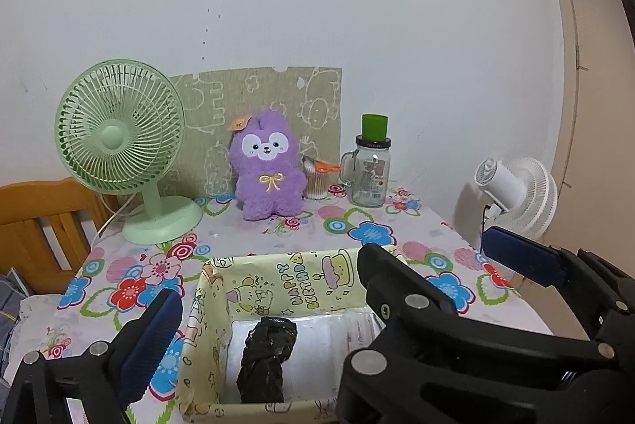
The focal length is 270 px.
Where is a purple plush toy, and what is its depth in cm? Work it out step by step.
Location: (262, 150)
Opposite edges: (235, 170), (297, 160)
Size in pixels = √((297 - 235)² + (170 - 160)²) = 63 px
Actual size ≈ 12.2 cm
Distance = focal length × actual size / size in pixels = 270 × 12.2 / 63 = 52.3 cm
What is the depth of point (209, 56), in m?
0.483
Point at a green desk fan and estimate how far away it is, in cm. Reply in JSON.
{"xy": [119, 124], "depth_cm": 31.3}
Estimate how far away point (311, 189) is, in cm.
58.1
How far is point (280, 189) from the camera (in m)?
0.502
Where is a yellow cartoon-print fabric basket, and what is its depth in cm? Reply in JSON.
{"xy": [296, 283], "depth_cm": 26.8}
